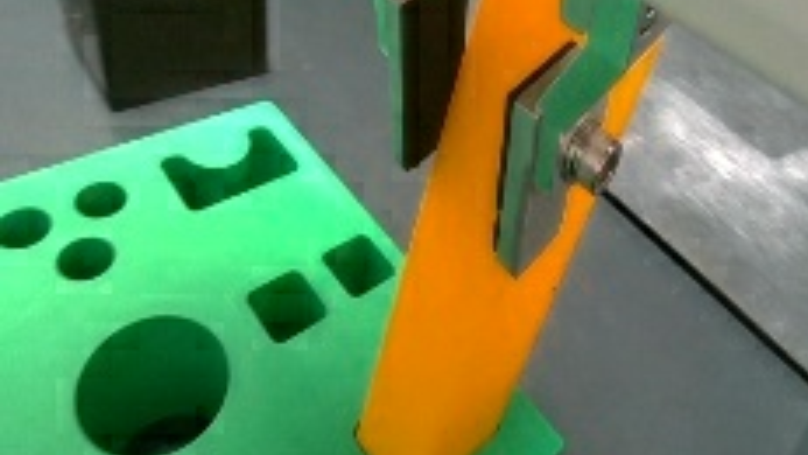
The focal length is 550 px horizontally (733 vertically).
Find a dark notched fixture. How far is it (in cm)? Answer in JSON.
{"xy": [176, 22], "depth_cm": 37.7}
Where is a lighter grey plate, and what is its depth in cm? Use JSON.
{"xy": [739, 197], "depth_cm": 38.7}
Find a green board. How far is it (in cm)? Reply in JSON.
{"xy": [351, 379], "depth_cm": 22.3}
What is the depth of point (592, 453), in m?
0.290
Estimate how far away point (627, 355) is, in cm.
33.7
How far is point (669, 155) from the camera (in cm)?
41.3
